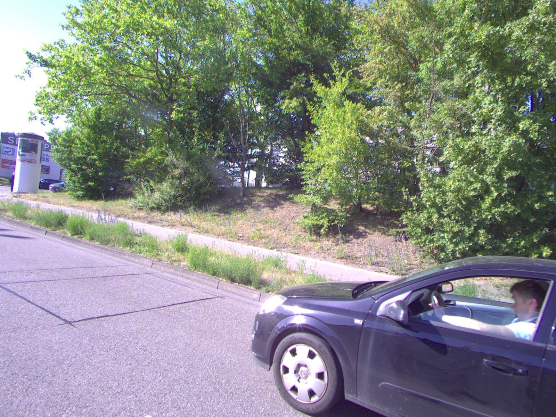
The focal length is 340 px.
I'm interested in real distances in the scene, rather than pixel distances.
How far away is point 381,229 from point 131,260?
7.85 meters

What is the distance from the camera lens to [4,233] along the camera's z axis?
10094 mm

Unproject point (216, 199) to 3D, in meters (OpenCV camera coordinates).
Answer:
(-3.03, -0.41, 17.42)

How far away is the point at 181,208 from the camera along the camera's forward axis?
1678 centimetres

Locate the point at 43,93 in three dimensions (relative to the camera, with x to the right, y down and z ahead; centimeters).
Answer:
(-1170, -554, 1812)

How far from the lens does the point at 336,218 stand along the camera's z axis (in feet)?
38.1

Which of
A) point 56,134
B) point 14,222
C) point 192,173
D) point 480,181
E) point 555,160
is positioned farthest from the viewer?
point 56,134

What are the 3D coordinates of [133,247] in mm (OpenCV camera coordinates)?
(-3549, 944, 8714)

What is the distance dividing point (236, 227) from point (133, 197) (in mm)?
6911

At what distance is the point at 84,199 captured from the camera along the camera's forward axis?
2017 cm

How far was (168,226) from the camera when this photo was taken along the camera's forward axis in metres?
14.2

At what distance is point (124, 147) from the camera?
65.6 feet

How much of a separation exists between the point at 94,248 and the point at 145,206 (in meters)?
8.36

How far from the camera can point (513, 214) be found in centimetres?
775

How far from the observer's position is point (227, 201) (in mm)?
16737

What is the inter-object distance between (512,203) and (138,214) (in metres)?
14.6

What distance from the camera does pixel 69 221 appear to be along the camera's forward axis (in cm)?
1209

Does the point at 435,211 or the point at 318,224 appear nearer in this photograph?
the point at 435,211

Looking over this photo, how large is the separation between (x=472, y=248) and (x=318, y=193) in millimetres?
5708

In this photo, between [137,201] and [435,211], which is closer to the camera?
[435,211]

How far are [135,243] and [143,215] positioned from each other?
7506 mm

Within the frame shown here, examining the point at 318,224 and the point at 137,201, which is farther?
the point at 137,201

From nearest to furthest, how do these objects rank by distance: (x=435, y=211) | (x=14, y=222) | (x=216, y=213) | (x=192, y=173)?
1. (x=435, y=211)
2. (x=14, y=222)
3. (x=216, y=213)
4. (x=192, y=173)
